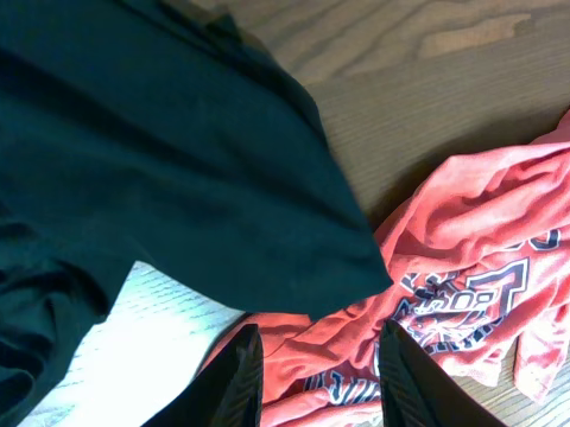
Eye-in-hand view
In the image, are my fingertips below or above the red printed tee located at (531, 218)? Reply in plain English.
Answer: In the image, the fingertips are below the red printed tee located at (531, 218).
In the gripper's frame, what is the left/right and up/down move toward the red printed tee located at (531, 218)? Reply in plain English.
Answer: Shift 189 mm to the right and 77 mm down.
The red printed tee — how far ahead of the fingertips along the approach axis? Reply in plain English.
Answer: 239 mm from the fingertips.
